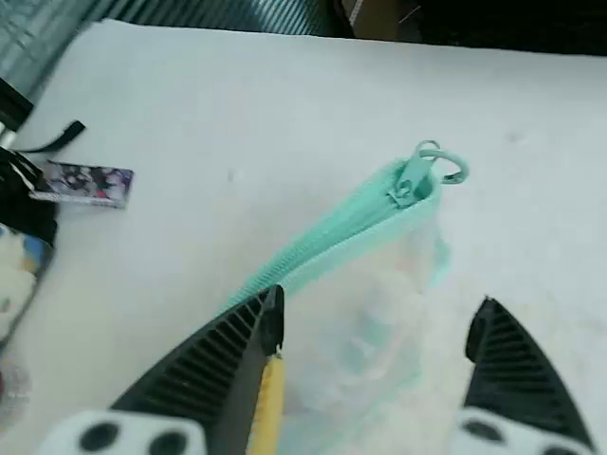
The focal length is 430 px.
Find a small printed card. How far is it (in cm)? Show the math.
Location: (83, 181)
Endpoints: (43, 180), (129, 189)
Size in the image = √((129 - 43)² + (189 - 180)²) = 86 px
Real size ≈ 9.5 cm
Depth = focal length · real size / size in the image = 430 · 9.5 / 86 = 47.5 cm
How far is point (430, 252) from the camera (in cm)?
36.4
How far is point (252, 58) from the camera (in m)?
0.541
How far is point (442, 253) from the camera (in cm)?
36.4
